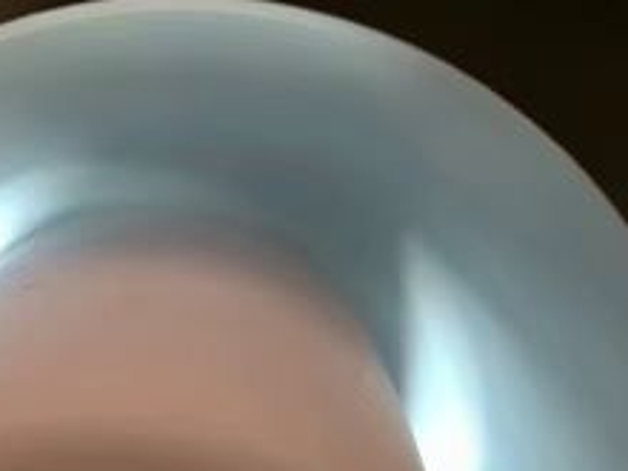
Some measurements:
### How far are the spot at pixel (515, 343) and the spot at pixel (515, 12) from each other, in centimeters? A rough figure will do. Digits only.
6

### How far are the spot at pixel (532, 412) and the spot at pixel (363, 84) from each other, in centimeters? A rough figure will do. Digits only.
5

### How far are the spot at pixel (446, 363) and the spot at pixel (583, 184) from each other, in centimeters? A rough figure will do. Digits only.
3

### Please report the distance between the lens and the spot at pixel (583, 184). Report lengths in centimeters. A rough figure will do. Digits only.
11

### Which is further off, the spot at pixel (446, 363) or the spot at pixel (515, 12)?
spot at pixel (515, 12)

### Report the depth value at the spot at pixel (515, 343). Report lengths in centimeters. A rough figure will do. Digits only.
12

